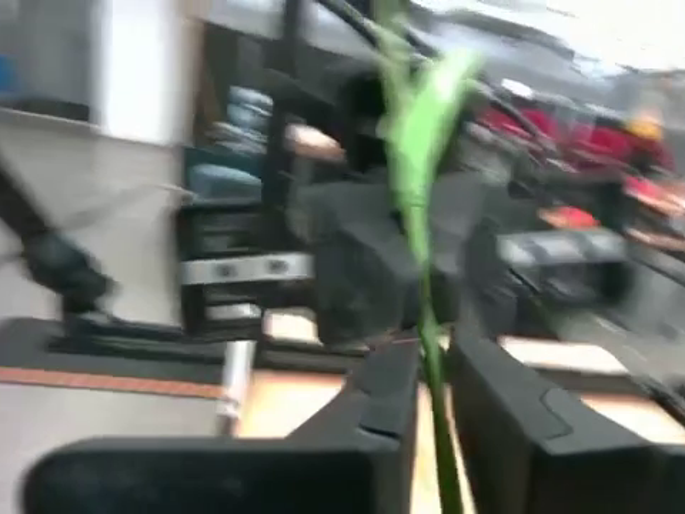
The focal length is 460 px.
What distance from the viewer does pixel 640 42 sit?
4474 mm

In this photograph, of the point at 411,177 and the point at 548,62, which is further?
the point at 548,62

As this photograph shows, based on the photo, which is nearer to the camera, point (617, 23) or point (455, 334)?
point (455, 334)

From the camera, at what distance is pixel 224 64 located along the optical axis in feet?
14.424

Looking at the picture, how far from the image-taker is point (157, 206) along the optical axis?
4.198m

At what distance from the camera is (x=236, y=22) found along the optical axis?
444.9 cm

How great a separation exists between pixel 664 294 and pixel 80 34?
20.905ft

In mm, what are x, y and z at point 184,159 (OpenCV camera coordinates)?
(-821, -515, 2524)

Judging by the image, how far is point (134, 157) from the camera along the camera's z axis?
542.8cm

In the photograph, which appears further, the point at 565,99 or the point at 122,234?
the point at 565,99

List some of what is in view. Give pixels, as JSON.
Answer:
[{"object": "thin stem", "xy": [424, 331]}]

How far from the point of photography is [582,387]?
2.520ft

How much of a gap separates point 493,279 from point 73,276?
0.627 m

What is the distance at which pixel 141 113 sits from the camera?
537.8 centimetres

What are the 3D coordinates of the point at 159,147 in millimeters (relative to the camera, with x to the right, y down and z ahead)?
(-2176, -1308, 5769)

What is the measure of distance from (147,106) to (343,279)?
5.859 m

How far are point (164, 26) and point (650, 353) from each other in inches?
212.62

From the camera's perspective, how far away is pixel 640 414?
735mm
